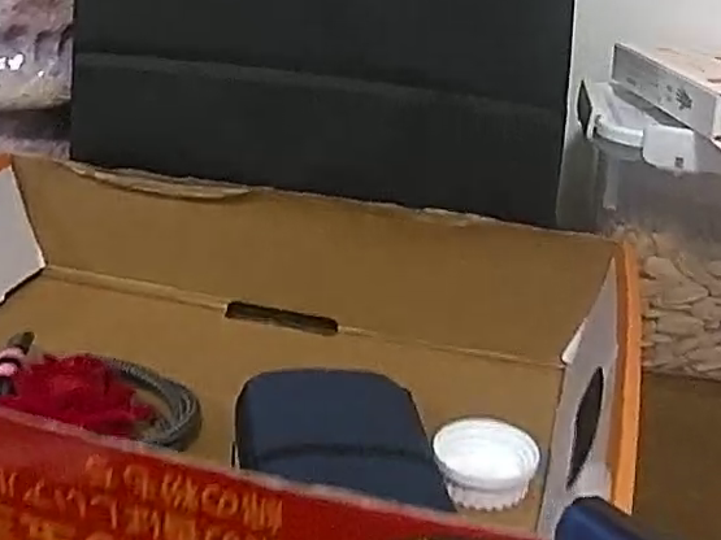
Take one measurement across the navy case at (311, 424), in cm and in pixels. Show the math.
Actual size ≈ 7.5 cm
Endpoints: (236, 409), (432, 448)
Apparent size = sqrt((432 - 236)^2 + (448 - 409)^2) = 200 px
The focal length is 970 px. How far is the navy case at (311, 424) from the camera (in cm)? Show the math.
Distance from the camera = focal length * actual size / apparent size = 970 * 7.5 / 200 = 36.4 cm
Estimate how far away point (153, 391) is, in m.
0.416
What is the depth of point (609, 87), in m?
0.467
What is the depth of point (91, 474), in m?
0.270
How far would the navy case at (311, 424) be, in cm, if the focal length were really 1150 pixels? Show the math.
Distance from the camera = focal length * actual size / apparent size = 1150 * 7.5 / 200 = 43.1 cm
